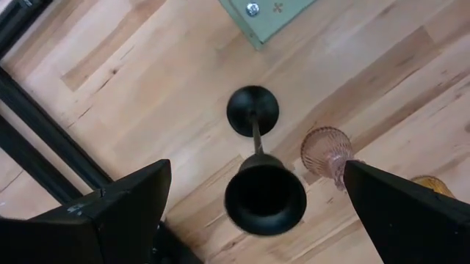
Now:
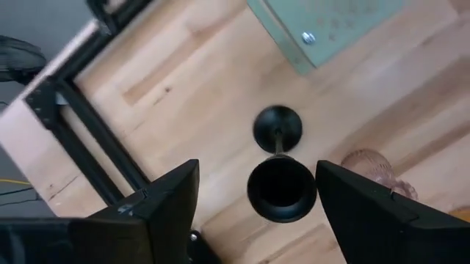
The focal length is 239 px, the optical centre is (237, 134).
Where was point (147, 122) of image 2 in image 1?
[94, 108]
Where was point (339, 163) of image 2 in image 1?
[301, 141]
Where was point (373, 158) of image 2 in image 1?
[334, 136]
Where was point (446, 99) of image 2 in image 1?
[403, 72]
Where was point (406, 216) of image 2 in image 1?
on the gripper
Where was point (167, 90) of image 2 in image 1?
[113, 72]
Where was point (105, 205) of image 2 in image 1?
[57, 204]
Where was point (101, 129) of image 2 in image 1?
[41, 118]
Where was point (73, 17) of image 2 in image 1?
out of view
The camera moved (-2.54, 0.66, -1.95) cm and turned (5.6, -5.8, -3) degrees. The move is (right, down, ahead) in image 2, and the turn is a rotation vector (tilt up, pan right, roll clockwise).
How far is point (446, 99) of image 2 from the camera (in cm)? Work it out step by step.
Match in image 1: (403, 72)
Lens distortion: small
With the camera's turn undone = (403, 72) rotated by (-5.6, 5.8, 3) degrees = (441, 102)
Parallax in x = 441 - 446 = -5 px, too small to triangulate
Depth ~ 30.6 cm
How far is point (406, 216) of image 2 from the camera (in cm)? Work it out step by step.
Match in image 1: it moves with the camera, so can't triangulate
Depth ~ 6.0 cm
